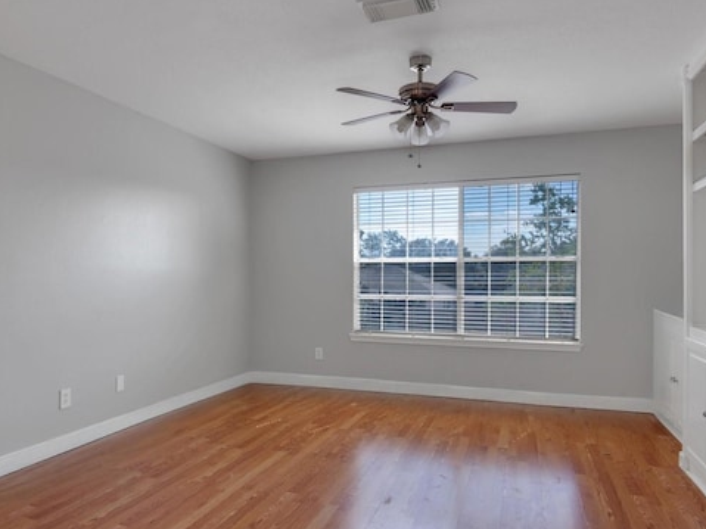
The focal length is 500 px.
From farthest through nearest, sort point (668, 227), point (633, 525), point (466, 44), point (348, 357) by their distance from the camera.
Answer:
point (348, 357)
point (668, 227)
point (466, 44)
point (633, 525)

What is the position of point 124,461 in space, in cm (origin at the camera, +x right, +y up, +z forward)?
(-151, -130, 319)

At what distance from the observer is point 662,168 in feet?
14.8

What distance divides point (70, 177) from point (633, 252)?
15.4 ft

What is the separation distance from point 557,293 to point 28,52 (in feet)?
15.1

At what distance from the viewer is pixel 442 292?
517 cm

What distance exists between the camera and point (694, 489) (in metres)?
2.86

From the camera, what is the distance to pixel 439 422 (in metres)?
4.14

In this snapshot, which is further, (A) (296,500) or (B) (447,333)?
(B) (447,333)

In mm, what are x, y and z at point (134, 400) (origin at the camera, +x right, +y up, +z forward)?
(-1804, -1123, 4017)

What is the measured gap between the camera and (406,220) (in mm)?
5336

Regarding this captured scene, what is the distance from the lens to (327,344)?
5.47 metres

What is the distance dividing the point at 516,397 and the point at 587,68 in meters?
2.96

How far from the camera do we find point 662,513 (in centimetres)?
257

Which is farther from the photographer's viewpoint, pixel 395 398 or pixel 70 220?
pixel 395 398

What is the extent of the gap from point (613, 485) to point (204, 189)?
4.20m

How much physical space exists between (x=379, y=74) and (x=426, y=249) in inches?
89.8

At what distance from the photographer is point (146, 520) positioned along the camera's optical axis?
7.91 feet

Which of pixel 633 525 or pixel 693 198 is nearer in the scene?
pixel 633 525

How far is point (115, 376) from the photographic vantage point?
3830 mm

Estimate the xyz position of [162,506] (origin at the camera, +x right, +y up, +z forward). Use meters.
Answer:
(-1.01, -1.29, 2.57)

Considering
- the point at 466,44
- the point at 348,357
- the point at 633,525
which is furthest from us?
the point at 348,357

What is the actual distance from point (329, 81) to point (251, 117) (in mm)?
1022
